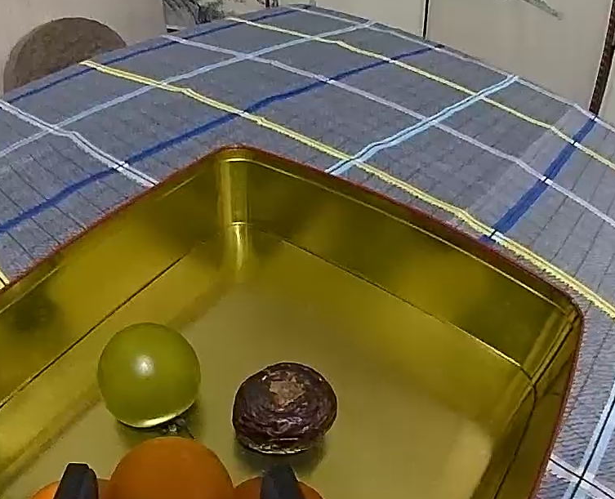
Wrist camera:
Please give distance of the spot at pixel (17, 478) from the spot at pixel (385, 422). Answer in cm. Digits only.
14.0
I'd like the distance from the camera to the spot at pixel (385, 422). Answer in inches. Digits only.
7.1
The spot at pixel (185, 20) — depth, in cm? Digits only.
161.4
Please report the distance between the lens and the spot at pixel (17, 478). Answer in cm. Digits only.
14.4
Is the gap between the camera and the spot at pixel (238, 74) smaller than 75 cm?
Yes.
